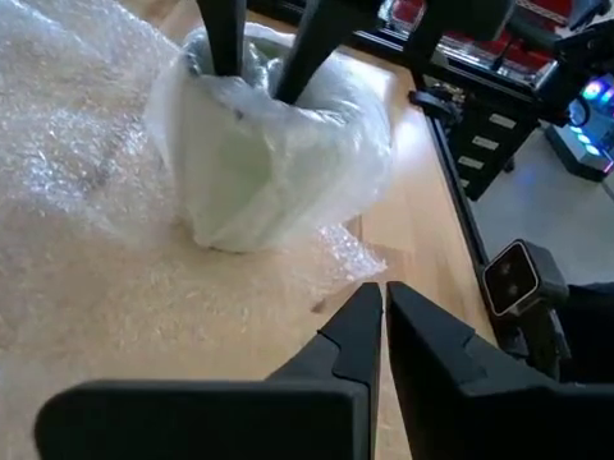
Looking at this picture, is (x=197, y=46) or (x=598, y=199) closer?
(x=197, y=46)

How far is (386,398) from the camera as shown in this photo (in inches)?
8.99

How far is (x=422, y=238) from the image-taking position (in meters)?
0.340

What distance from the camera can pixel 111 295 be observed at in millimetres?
223

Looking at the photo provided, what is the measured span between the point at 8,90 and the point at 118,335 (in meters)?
0.217

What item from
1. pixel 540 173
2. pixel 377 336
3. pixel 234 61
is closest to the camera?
pixel 377 336

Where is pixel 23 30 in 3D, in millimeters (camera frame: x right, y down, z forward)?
(-239, -169, 367)

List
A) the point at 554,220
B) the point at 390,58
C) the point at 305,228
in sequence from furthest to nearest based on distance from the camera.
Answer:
the point at 554,220
the point at 390,58
the point at 305,228

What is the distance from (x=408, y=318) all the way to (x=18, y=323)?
7.70 inches

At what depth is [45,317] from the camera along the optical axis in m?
0.205

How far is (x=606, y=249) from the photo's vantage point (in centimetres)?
200.8

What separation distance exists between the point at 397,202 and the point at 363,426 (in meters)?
0.332

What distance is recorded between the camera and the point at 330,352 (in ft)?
0.225

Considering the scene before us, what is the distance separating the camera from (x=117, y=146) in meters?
0.304

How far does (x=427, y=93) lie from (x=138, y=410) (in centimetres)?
59.0

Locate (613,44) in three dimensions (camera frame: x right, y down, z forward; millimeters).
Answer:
(449, -273, 573)

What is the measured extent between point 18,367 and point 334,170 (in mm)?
164

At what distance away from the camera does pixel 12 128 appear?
0.931 ft

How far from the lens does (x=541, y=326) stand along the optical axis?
26.1 cm

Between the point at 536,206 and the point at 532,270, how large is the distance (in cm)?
212.2

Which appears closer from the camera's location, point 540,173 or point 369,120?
point 369,120

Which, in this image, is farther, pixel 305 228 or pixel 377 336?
pixel 305 228

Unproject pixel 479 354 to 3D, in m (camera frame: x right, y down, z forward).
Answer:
(0.028, 0.020, 0.066)
